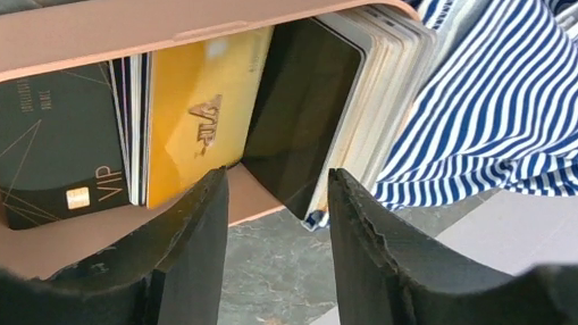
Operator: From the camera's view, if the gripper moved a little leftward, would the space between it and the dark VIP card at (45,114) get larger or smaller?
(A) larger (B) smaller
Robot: B
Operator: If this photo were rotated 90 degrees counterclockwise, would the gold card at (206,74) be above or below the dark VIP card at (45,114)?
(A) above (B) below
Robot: A
